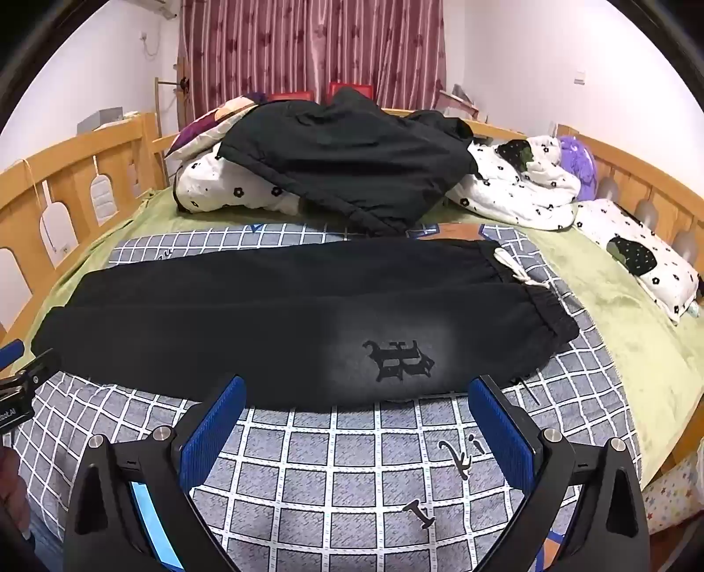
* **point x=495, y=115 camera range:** 1509mm
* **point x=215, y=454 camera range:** 72mm
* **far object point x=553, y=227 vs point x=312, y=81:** point x=312, y=81
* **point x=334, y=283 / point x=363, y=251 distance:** 89mm
